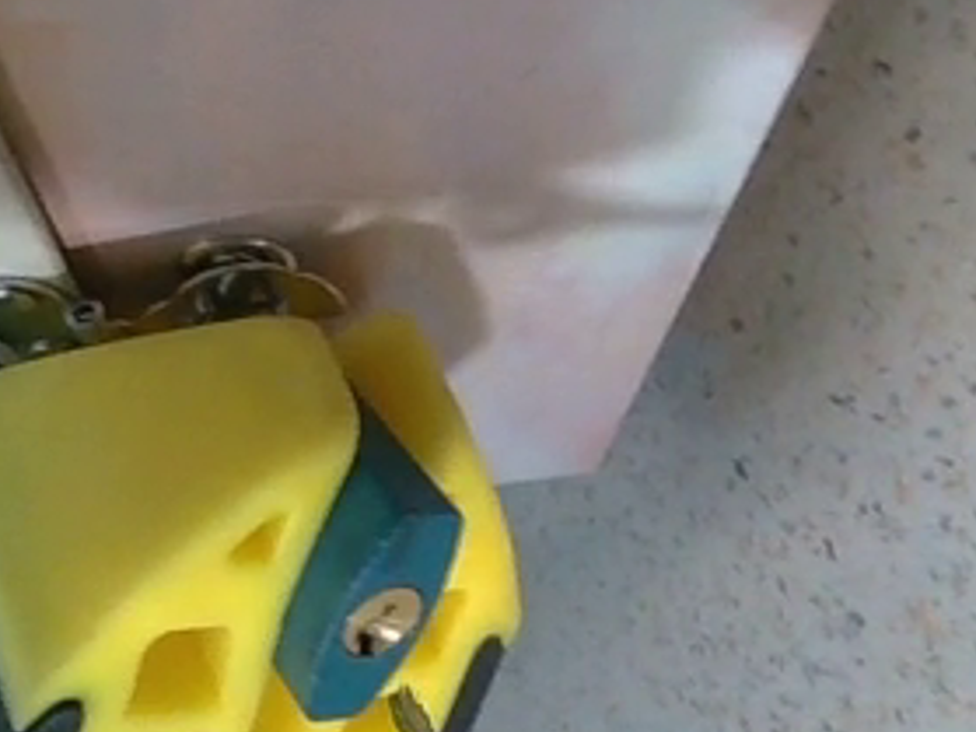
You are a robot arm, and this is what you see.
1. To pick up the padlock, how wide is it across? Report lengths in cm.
1.2 cm.
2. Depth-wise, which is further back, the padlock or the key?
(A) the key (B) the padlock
A
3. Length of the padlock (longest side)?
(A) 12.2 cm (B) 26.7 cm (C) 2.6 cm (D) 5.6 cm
C
